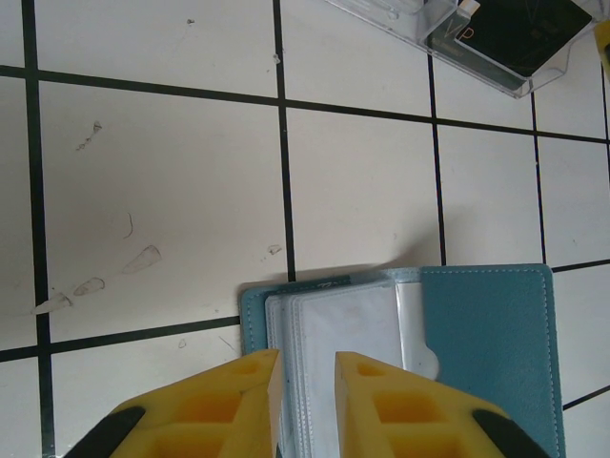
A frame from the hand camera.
left or right the flat teal wallet-like card holder at (486, 354): right
end effector to the flat teal wallet-like card holder at (486, 354) axial: 6.7 centimeters
